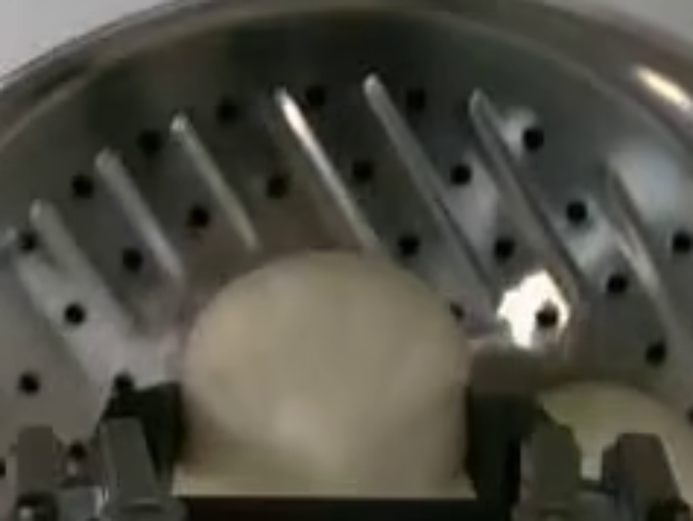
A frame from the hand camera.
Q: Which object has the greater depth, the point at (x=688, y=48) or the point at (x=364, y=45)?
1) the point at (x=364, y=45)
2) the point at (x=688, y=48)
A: 1)
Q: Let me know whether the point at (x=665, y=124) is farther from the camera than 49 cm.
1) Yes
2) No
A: 2)
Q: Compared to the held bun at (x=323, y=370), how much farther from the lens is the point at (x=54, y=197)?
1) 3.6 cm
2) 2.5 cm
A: 1)
